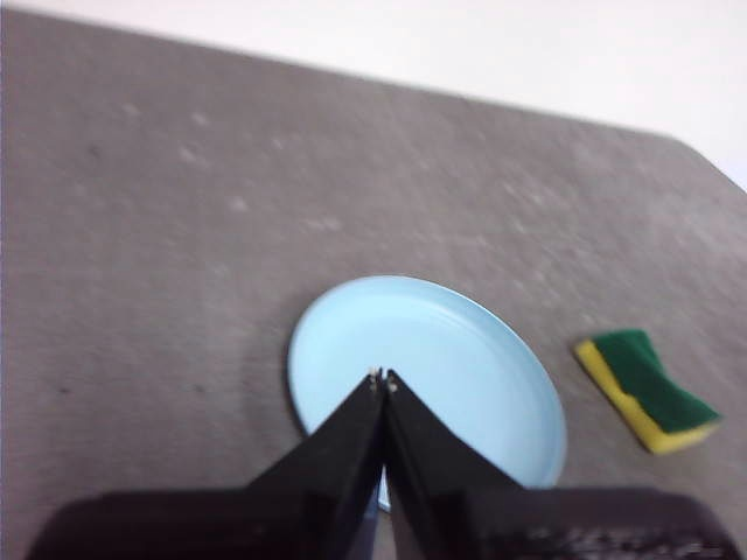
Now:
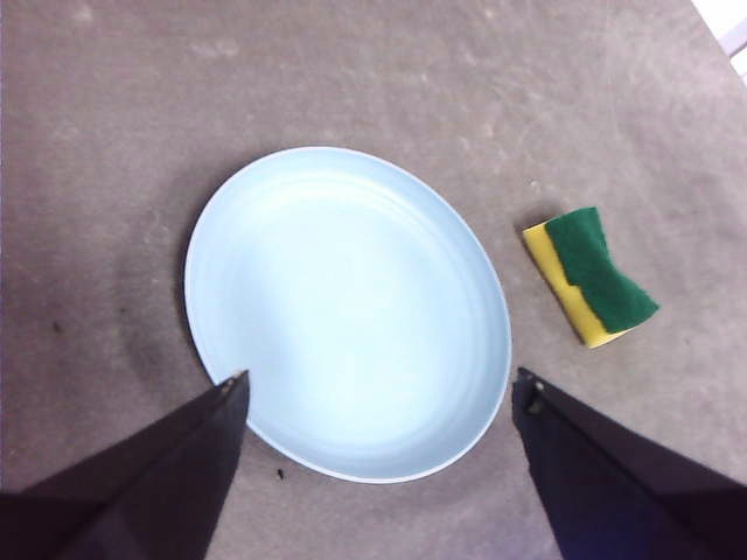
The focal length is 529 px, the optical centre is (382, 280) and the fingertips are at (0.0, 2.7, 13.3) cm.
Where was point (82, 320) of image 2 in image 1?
[217, 386]
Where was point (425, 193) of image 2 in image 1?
[481, 311]
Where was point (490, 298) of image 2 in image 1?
[544, 398]
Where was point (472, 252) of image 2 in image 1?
[524, 359]
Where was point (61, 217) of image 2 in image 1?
[210, 320]
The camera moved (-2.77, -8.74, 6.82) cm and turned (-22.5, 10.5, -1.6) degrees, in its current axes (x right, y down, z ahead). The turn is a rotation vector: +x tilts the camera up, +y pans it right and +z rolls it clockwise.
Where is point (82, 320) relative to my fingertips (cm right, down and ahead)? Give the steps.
Match in image 1: (217, 386)
Lens distortion: small
With the camera's turn undone = (217, 386) rotated by (22.5, -10.5, 1.6) degrees = (101, 168)
Parallax in y = 168 - 320 = -152 px
Pixels from centre = 168 - 280 = -112 px
Depth = (focal length · move down - pixels from centre · move ahead) / parallax = (529 · (-8.74) - (-112) · 6.82) / (-152) = (-4623.46 - (-763.84)) / (-152) = -3859.62 / (-152) = 25.4 cm
Right of the camera = (x - centre x) · depth / focal length = (82 - 382) · 25.4 / 529 = -14.4 cm
Down from the camera = (y - centre y) · depth / focal length = (320 - 280) · 25.4 / 529 = 1.9 cm
From the fingertips = (right, down, depth) - fingertips = (-14.4, 1.9, 25.4) - (0.0, 2.7, 13.3) = (-14.4, -0.8, 12.1) cm
Would closing now pinch that exact spot? no
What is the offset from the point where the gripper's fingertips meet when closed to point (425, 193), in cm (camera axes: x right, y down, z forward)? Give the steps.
Match in image 1: (481, 311)
Lens distortion: small
With the camera's turn undone = (481, 311) rotated by (22.5, -10.5, 1.6) degrees = (386, 99)
Parallax in y = 99 - 193 = -94 px
Pixels from centre = 99 - 280 = -181 px
Depth = (focal length · move down - pixels from centre · move ahead) / parallax = (529 · (-8.74) - (-181) · 6.82) / (-94) = (-4623.46 - (-1234.42)) / (-94) = -3389.04 / (-94) = 36.1 cm
Right of the camera = (x - centre x) · depth / focal length = (425 - 382) · 36.1 / 529 = 2.9 cm
Down from the camera = (y - centre y) · depth / focal length = (193 - 280) · 36.1 / 529 = -5.9 cm
From the fingertips = (right, down, depth) - fingertips = (2.9, -5.9, 36.1) - (0.0, 2.7, 13.3) = (2.9, -8.6, 22.8) cm
Would closing now pinch that exact spot? no
